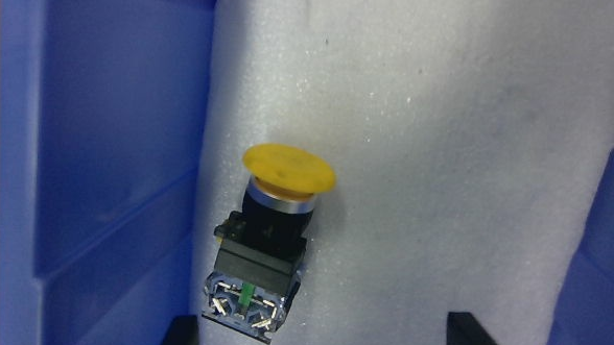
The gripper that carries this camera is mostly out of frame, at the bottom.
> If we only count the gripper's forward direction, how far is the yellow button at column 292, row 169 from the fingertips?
0.041m.
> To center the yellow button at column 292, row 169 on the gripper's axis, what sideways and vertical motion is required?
0.009m to the left, 0.049m up.
